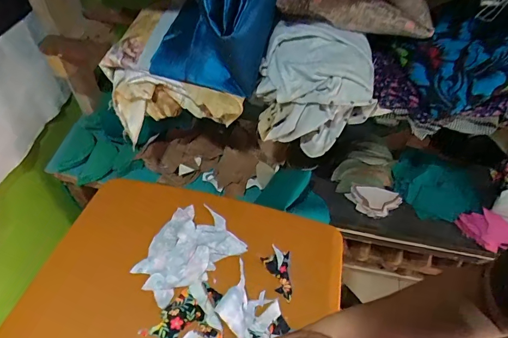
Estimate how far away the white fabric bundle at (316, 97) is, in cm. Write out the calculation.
Opposite edges: (316, 23), (316, 157)
Real size ~ 22.9 cm
Apparent size = 157 - 23 = 134 px
Focal length ~ 370 px
Distance from the camera = focal length * real size / apparent size = 370 * 22.9 / 134 = 63.2 cm
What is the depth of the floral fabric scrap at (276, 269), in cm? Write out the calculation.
Opposite edges: (273, 244), (289, 301)
Real size ~ 9.8 cm
Apparent size = sqrt((289 - 273)**2 + (301 - 244)**2) = 59 px
Distance from the camera = focal length * real size / apparent size = 370 * 9.8 / 59 = 61.5 cm
